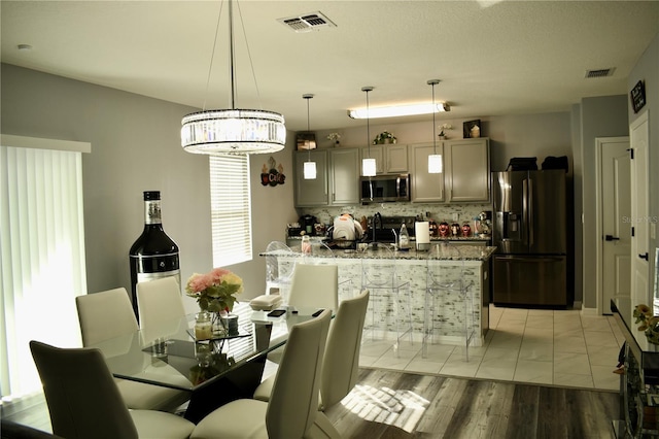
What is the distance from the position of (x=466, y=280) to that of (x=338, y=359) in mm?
2617

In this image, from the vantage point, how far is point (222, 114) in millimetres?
2641

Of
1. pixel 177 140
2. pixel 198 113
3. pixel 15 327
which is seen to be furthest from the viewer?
pixel 177 140

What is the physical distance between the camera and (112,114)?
486 cm

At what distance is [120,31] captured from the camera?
10.7 feet

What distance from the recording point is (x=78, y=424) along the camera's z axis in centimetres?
213

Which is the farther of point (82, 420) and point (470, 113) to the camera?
point (470, 113)

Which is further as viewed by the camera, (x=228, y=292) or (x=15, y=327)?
(x=15, y=327)

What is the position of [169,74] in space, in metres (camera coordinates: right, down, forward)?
(-1.39, -1.25, 4.43)

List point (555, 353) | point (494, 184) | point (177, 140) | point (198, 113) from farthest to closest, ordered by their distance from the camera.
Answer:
1. point (494, 184)
2. point (177, 140)
3. point (555, 353)
4. point (198, 113)

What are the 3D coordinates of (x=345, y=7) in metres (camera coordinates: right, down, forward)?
(0.09, -1.24, 2.99)

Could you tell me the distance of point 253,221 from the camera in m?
7.20

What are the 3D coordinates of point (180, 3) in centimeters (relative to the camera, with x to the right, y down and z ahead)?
(-83, -121, 286)

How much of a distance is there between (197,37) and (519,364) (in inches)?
146

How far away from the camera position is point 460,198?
7.27 m

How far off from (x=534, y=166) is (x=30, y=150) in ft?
18.6

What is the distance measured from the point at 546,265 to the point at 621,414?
3416 millimetres

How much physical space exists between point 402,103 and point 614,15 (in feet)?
10.2

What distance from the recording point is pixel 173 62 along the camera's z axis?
4.04 metres

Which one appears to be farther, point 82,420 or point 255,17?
point 255,17

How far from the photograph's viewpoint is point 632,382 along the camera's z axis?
112 inches

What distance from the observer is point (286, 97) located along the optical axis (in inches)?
219

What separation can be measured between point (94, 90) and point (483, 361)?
431cm
